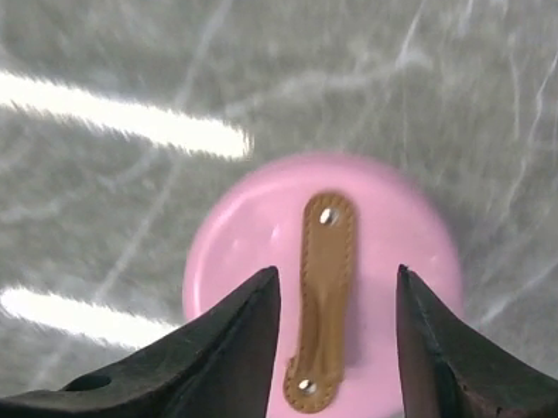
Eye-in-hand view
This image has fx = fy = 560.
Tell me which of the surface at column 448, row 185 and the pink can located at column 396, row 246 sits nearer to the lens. pink can located at column 396, row 246
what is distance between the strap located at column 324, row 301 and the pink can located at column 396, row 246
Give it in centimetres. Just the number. 3.3
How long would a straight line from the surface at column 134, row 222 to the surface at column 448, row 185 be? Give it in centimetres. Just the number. 20.9
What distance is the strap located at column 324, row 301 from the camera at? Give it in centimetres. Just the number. 20.0
